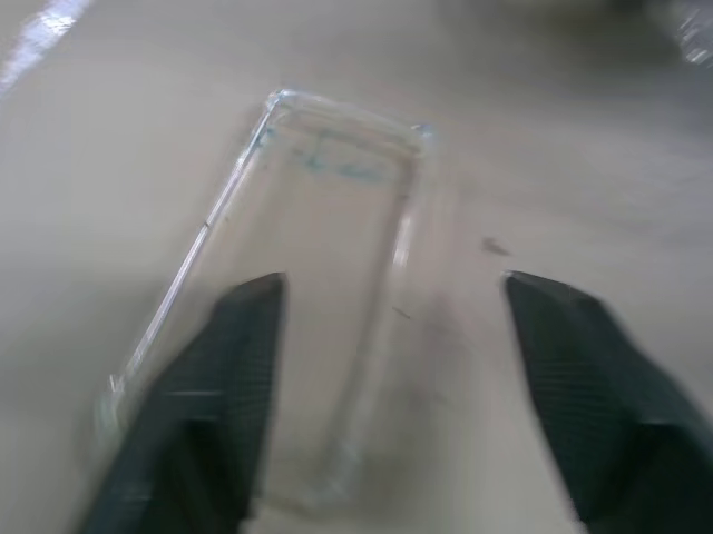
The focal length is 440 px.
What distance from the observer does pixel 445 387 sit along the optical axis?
0.113 meters

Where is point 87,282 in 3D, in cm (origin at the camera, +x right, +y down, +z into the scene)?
(-7.2, 0.4, 11.6)

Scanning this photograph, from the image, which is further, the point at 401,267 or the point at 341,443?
the point at 401,267

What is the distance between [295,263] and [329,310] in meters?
0.018

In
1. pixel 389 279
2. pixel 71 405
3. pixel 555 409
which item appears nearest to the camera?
pixel 555 409

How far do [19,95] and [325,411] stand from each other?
0.147 meters

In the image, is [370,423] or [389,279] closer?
[370,423]

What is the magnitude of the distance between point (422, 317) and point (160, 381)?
2.93 inches

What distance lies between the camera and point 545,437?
82mm

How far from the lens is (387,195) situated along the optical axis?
0.143 metres

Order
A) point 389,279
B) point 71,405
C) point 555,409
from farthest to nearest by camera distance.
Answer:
point 389,279, point 71,405, point 555,409

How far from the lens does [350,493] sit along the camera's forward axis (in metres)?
0.097

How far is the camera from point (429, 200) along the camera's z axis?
144 millimetres

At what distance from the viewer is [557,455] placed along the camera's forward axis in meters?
0.077

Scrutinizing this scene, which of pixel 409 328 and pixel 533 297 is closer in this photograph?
pixel 533 297

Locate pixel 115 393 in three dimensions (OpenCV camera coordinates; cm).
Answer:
(-5.7, 3.0, 10.3)

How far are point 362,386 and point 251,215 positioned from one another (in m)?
0.062

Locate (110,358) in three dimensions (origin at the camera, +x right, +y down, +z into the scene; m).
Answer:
(-0.061, 0.022, 0.107)

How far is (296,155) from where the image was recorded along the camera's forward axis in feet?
0.485

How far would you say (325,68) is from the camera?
0.547ft

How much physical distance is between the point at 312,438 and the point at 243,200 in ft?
0.244

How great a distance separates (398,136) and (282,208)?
5.1cm

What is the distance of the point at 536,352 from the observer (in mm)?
88
